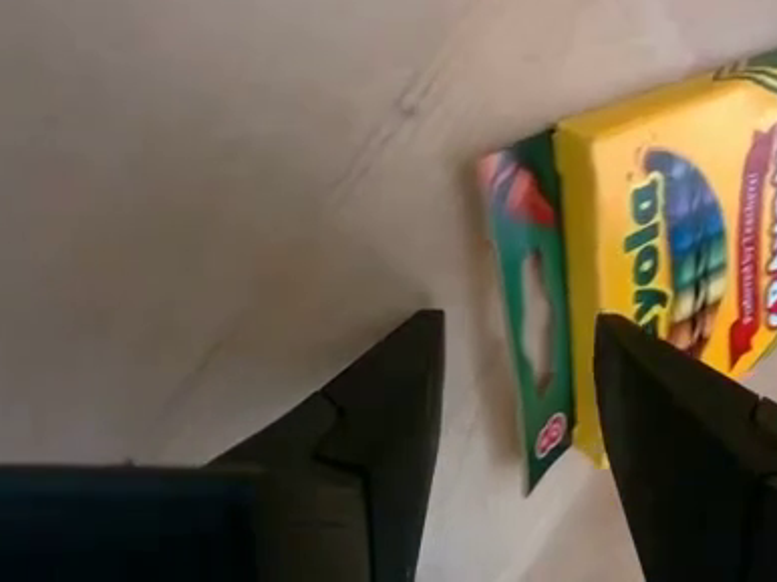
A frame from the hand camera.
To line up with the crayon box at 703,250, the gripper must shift right.
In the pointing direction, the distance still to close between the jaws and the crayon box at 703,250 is 0.02 m.
